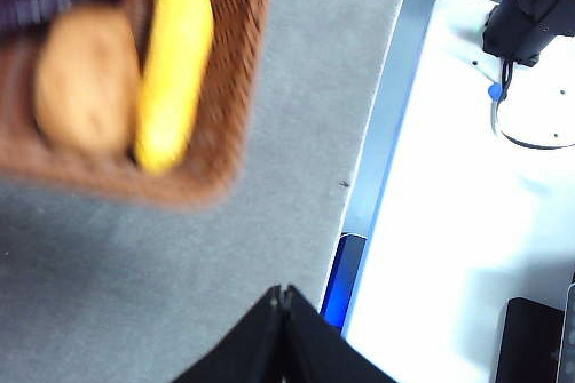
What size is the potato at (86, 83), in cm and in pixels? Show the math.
True span ≈ 9.9 cm
Opposite edges: (79, 149), (95, 5)
Apparent span = √((95 − 79)² + (149 − 5)²) = 145 px
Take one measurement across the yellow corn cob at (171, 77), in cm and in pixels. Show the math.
True span ≈ 3.9 cm
Opposite edges: (143, 72), (200, 82)
Apparent span = √((200 − 143)² + (82 − 72)²) = 58 px
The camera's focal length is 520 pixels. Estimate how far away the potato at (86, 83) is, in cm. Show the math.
Depth = focal length × true span ÷ apparent span = 520 × 9.9 ÷ 145 = 35.5 cm
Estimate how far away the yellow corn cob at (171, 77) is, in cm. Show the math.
Depth = focal length × true span ÷ apparent span = 520 × 3.9 ÷ 58 = 35.0 cm
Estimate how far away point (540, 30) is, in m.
0.467
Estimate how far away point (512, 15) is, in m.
0.486
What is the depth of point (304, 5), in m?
0.509
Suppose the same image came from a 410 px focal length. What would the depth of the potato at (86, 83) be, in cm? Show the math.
Depth = focal length × true span ÷ apparent span = 410 × 9.9 ÷ 145 = 28.0 cm
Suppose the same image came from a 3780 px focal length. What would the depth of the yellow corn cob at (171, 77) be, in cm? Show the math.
Depth = focal length × true span ÷ apparent span = 3780 × 3.9 ÷ 58 = 254.2 cm
